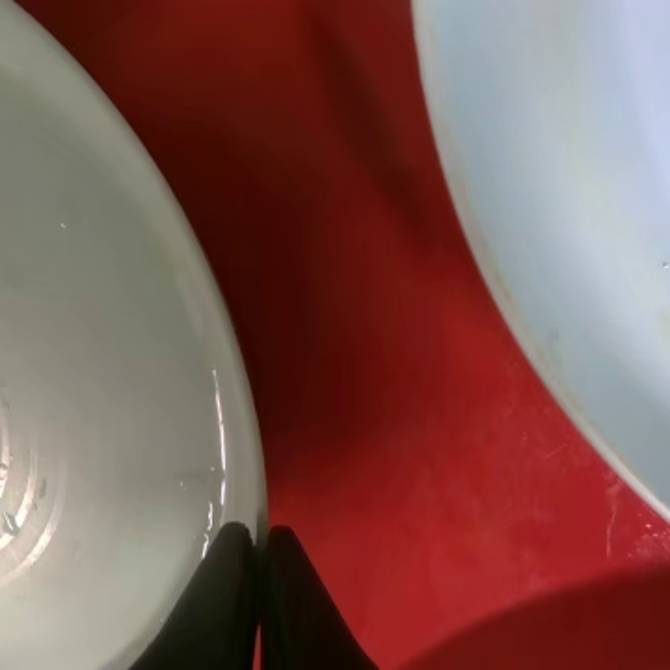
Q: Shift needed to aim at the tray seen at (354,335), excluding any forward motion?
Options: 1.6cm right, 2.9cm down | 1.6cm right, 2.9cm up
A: 1.6cm right, 2.9cm up
